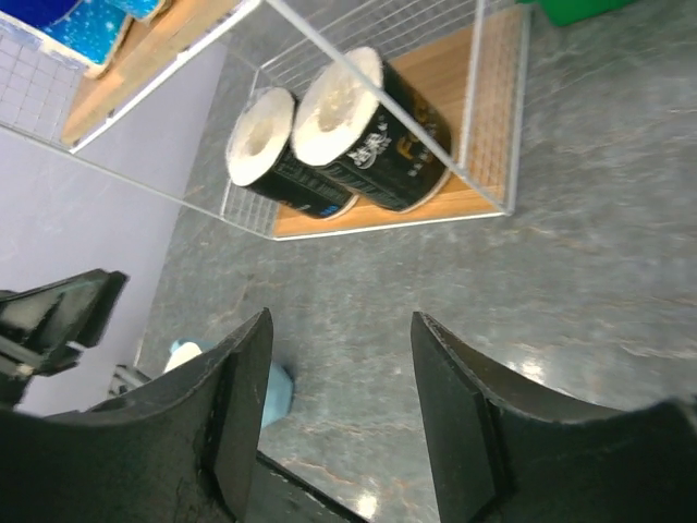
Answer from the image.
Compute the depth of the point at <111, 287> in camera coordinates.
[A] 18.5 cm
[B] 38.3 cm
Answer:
B
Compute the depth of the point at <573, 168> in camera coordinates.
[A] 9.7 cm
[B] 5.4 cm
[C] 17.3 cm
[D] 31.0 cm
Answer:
D
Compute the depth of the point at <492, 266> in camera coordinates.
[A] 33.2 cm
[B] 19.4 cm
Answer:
A
